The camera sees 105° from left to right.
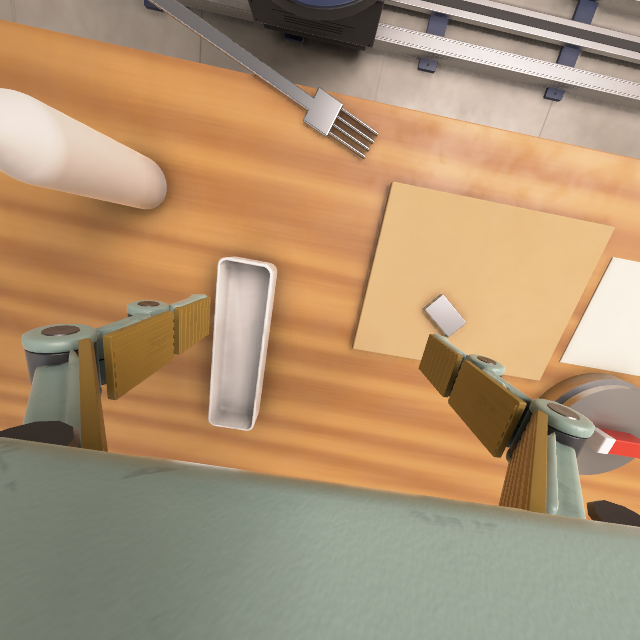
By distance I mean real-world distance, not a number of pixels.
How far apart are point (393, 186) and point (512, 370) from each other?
0.930 feet

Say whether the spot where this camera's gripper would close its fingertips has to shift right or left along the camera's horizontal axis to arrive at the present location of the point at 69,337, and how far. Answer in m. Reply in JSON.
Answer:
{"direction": "left", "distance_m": 0.096}

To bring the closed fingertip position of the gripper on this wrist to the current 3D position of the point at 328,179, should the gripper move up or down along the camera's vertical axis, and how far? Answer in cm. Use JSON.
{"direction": "up", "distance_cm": 16.7}

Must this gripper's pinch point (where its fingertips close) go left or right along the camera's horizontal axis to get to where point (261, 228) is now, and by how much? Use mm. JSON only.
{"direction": "left", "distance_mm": 68}

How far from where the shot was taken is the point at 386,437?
36.8 cm

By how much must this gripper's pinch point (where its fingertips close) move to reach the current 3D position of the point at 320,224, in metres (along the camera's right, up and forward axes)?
(0.002, 0.122, 0.084)

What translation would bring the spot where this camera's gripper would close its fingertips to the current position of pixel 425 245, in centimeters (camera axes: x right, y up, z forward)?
(12.3, 9.7, 8.2)

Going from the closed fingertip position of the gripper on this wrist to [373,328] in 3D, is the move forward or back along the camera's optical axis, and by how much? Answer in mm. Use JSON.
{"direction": "forward", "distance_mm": 111}

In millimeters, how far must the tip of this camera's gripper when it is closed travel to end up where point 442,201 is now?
208

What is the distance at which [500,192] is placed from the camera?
10.73 inches

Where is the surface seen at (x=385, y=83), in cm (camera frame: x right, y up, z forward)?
(22.3, 80.4, 82.8)

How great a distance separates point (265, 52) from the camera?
807mm

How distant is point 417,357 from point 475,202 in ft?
0.628

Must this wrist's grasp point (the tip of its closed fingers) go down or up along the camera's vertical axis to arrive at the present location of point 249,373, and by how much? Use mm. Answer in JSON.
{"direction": "down", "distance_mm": 63}

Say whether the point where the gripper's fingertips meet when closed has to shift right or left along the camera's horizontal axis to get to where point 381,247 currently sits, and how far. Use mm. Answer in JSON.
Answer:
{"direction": "right", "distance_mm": 72}

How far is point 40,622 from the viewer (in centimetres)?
1.6

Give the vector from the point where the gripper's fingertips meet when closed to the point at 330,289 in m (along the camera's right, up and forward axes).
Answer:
(0.014, 0.049, 0.105)

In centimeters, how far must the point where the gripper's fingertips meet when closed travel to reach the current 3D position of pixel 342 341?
13.0

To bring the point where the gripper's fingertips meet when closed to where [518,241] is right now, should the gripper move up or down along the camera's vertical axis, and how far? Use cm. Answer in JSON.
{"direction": "up", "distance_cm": 10.1}

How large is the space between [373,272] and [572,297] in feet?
0.807
